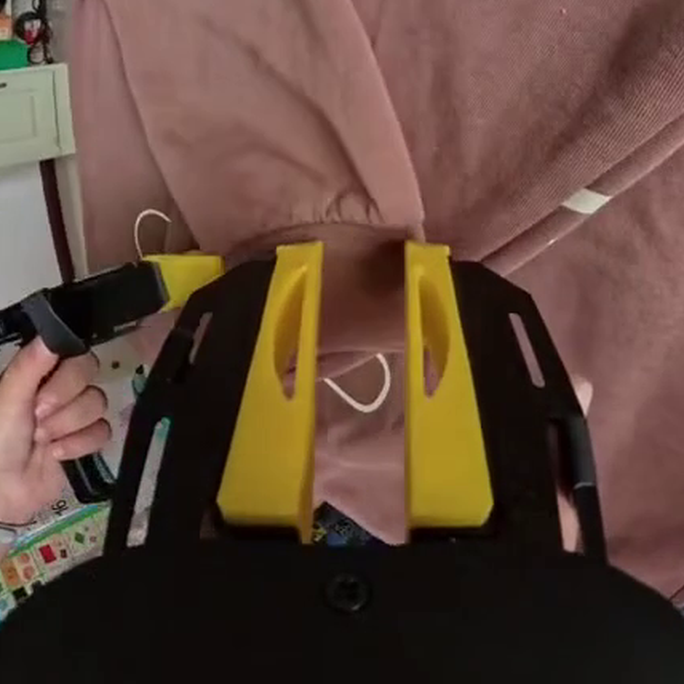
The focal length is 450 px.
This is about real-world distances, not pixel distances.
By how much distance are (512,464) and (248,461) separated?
44mm

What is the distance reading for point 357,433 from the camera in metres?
0.246

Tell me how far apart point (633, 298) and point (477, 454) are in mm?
100

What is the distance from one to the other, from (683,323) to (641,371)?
24mm

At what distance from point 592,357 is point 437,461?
0.357 feet

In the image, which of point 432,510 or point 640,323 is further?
point 640,323

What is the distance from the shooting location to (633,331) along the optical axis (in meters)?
0.137

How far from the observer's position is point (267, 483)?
72 mm

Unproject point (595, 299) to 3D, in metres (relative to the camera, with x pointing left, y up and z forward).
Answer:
(-0.087, 0.011, 0.140)

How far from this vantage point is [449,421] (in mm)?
79

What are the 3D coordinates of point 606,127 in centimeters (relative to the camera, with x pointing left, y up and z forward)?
(-7.7, 5.8, 10.4)

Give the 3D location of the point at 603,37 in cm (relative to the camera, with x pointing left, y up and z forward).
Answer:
(-7.7, 8.5, 9.6)

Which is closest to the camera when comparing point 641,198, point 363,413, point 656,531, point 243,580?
point 243,580

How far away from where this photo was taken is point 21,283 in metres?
2.003

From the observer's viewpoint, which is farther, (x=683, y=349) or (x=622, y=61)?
(x=683, y=349)

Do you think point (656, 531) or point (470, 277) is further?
point (656, 531)

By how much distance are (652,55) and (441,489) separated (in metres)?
0.121

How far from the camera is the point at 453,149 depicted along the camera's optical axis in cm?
14.4

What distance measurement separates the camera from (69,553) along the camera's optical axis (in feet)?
3.670

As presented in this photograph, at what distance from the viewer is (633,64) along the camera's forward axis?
3.61 inches

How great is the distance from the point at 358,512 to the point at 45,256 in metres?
2.440

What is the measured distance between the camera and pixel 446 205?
0.156 metres

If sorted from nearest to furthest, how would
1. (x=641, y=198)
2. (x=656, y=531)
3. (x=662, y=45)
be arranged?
(x=662, y=45) → (x=641, y=198) → (x=656, y=531)
